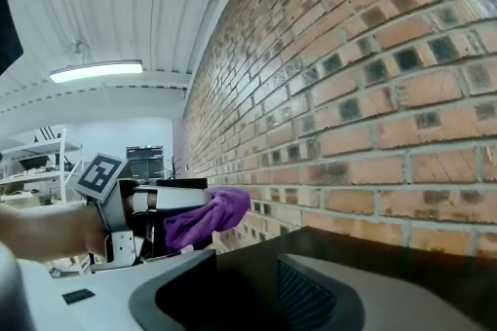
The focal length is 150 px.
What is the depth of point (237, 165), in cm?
70.7
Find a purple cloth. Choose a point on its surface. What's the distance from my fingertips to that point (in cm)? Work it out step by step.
Where the fingertips would meet: at (233, 249), depth ≈ 10.7 cm
Purple cloth: at (190, 227), depth ≈ 18.0 cm
Forward = object depth - fingertip depth = 18.0 - 10.7 = 7.3 cm
Right of the fingertips ≈ -6.1 cm
Down from the fingertips ≈ 0.8 cm
Distance = sqrt(forward^2 + right^2 + down^2) = sqrt(7.3^2 + (-6.1)^2 + 0.8^2) = 9.5 cm
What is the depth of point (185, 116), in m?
2.253
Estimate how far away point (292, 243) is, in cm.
26.1
